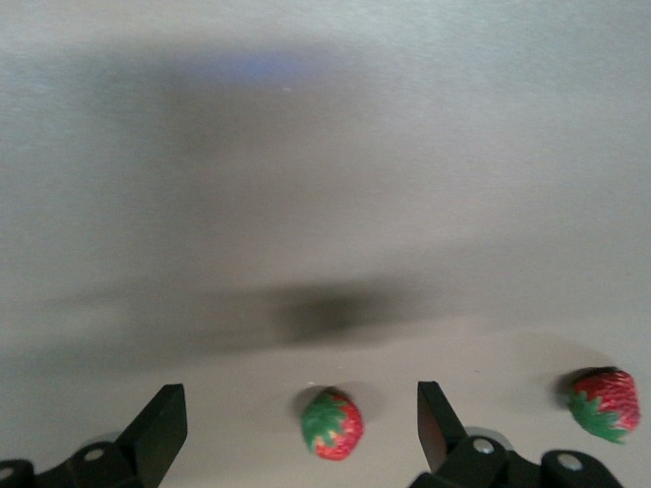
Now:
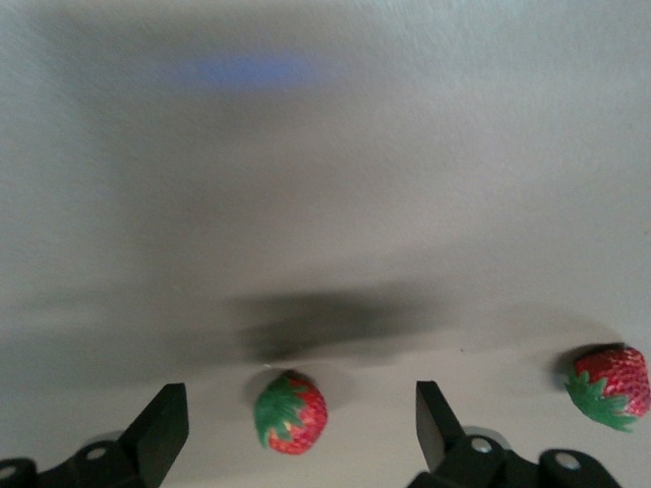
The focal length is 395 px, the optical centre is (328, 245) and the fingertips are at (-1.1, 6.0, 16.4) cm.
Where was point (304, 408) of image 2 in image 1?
[345, 419]
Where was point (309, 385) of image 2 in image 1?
[348, 400]
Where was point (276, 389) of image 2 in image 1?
[321, 404]
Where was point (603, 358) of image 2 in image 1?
[598, 379]
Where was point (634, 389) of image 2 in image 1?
[624, 406]
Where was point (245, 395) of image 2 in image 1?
[292, 409]
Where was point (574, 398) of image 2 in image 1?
[574, 414]
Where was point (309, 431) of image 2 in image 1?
[350, 439]
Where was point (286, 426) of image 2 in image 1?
[330, 434]
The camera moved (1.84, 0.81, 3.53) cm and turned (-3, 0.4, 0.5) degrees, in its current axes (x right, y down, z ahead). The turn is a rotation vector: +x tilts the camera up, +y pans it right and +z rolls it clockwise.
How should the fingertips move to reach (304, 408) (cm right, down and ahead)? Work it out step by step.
Same point in image 1: (345, 419)
Lens distortion: small
Without the rotation = (345, 419) rotated by (3, -0.4, -0.5) degrees = (343, 395)
Parallax in x = 343 - 304 = 39 px
Pixels from centre = 343 - 328 = 15 px
Depth = (focal length × move right - pixels from centre × move ahead) / parallax = (395 × 1.84 - 15 × 3.53) / 39 = (726.8 - 52.95) / 39 = 673.85 / 39 = 17.3 cm
Right of the camera = (x - centre x) × depth / focal length = (304 - 328) × 17.3 / 395 = -1.1 cm
Down from the camera = (y - centre y) × depth / focal length = (408 - 245) × 17.3 / 395 = 7.1 cm
From the fingertips = (right, down, depth) - fingertips = (-1.1, 7.1, 17.3) - (-1.1, 6.0, 16.4) = (0.0, 1.1, 0.9) cm
Is that point where the fingertips would close? maybe
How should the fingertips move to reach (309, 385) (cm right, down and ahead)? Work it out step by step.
Same point in image 1: (348, 400)
Lens distortion: small
Without the rotation = (348, 400) rotated by (3, -0.4, -0.5) degrees = (346, 376)
Parallax in x = 346 - 309 = 37 px
Pixels from centre = 346 - 328 = 18 px
Depth = (focal length × move right - pixels from centre × move ahead) / parallax = (395 × 1.84 - 18 × 3.53) / 37 = (726.8 - 63.54) / 37 = 663.26 / 37 = 17.9 cm
Right of the camera = (x - centre x) × depth / focal length = (309 - 328) × 17.9 / 395 = -0.9 cm
Down from the camera = (y - centre y) × depth / focal length = (385 - 245) × 17.9 / 395 = 6.3 cm
From the fingertips = (right, down, depth) - fingertips = (-0.9, 6.3, 17.9) - (-1.1, 6.0, 16.4) = (0.2, 0.3, 1.5) cm
Is that point where the fingertips would close? maybe
